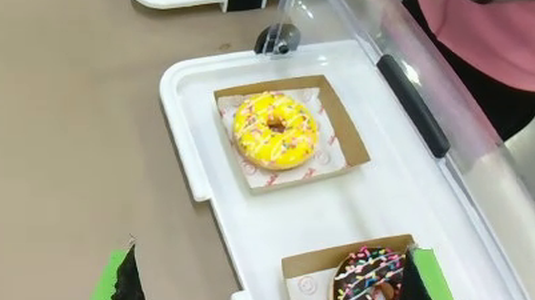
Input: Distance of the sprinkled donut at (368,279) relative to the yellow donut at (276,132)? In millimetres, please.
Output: Roughly 182 millimetres
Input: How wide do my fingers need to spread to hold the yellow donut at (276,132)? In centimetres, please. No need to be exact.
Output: Roughly 9 centimetres
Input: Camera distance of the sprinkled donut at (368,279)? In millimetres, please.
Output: Roughly 419 millimetres
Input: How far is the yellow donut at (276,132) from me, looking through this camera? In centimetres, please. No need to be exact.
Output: Roughly 51 centimetres
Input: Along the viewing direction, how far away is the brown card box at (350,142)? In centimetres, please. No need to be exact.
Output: Roughly 53 centimetres
